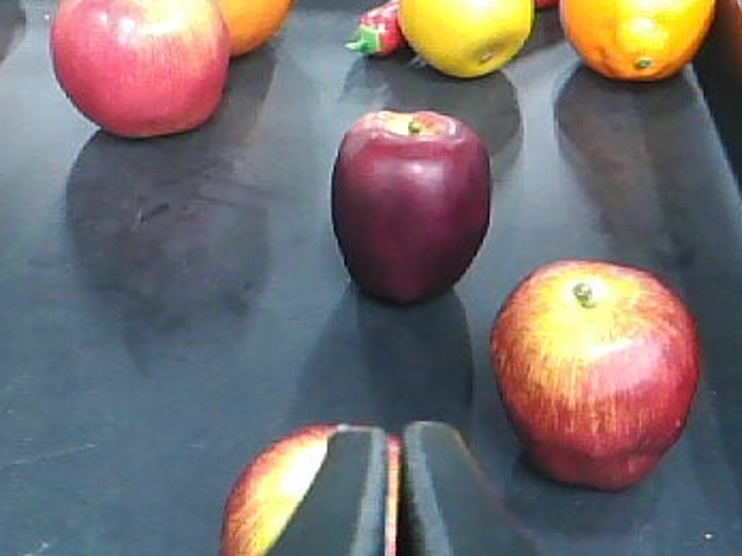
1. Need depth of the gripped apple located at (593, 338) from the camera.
Roughly 14.5 inches from the viewpoint.
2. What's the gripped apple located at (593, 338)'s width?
Just about 2.8 inches.
